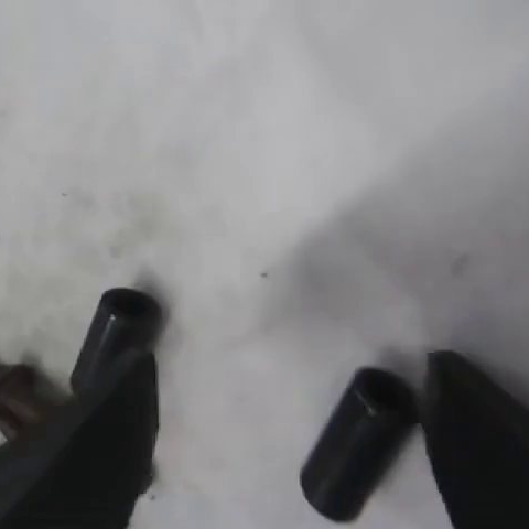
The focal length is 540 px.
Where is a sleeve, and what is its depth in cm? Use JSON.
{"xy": [359, 442], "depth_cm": 13.0}
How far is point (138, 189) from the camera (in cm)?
17.3
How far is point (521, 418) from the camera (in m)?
0.089
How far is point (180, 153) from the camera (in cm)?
16.4
